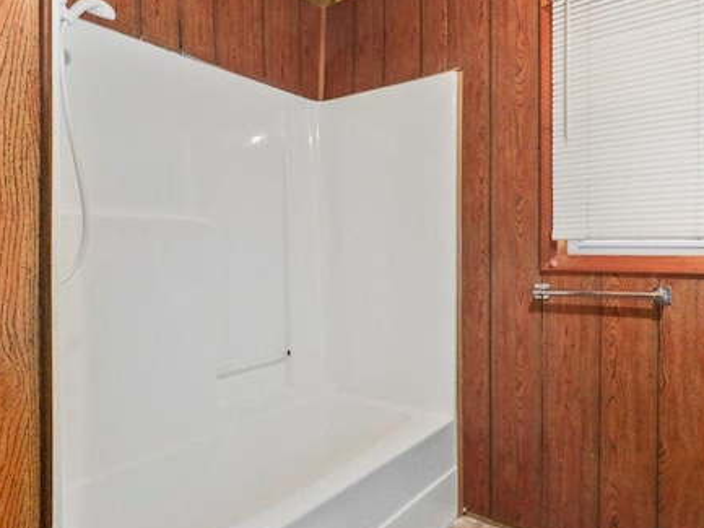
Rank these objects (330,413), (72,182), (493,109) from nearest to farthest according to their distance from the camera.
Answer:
(72,182) → (493,109) → (330,413)

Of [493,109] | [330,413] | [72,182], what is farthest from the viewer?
[330,413]

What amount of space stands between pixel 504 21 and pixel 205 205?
1.35 meters

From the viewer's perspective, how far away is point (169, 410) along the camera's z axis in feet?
6.34

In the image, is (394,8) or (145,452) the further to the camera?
(394,8)

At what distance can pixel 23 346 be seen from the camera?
0.76m

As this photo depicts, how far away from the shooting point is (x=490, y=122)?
201 cm

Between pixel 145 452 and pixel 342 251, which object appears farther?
pixel 342 251

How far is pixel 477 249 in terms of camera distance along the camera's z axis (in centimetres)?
206

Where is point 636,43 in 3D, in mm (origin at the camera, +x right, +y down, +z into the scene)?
(944, -732, 1664)

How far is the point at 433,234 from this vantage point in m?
2.18

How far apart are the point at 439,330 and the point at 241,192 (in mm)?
1008

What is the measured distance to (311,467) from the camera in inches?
82.6

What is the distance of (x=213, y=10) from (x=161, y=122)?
1.92ft

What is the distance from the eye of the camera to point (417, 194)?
7.29ft

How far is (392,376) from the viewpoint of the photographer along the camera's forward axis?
2.32m

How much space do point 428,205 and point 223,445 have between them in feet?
4.15

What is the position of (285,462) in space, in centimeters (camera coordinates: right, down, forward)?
(-27, 81, 214)

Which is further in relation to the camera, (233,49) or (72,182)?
(233,49)

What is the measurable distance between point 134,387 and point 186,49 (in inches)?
50.2

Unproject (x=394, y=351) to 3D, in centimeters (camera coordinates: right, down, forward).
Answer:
(19, 39, 232)

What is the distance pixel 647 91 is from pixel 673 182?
314 millimetres

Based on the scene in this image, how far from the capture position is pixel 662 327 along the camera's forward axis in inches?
64.3
